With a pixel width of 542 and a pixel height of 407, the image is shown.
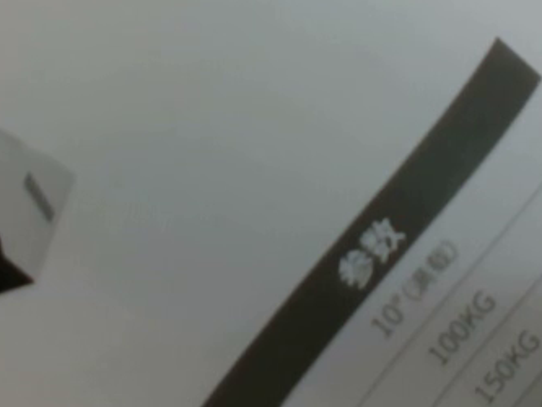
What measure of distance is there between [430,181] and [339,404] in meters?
0.03

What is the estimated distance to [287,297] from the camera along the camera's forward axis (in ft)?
0.39

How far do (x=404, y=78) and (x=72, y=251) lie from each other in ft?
0.15

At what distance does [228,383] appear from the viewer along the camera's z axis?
11.6 centimetres

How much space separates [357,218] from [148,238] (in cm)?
2.5

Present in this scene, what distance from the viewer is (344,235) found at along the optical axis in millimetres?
119

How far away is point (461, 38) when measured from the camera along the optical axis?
12.3 centimetres

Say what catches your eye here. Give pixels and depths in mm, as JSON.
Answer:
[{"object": "dark table header", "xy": [384, 267], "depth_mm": 120}]

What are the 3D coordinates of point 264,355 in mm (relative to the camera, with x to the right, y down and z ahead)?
(-1, 18, 117)

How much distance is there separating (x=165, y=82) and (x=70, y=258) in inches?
0.91

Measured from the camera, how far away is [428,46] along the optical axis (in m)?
0.12

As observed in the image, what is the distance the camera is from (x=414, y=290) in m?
0.12

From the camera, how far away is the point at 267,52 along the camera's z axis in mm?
117

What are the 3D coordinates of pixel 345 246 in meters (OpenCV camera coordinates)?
(0.009, 0.005, 0.119)

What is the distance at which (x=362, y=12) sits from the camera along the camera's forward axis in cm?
12.0
